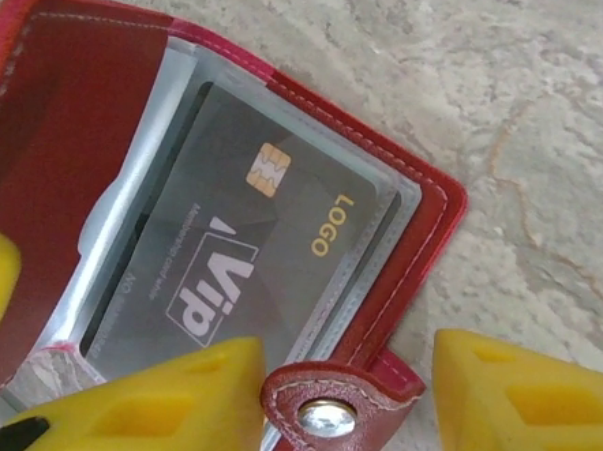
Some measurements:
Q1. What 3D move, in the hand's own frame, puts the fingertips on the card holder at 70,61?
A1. 50 mm to the left, 47 mm up, 24 mm forward

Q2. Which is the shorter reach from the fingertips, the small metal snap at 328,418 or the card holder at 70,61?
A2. The small metal snap

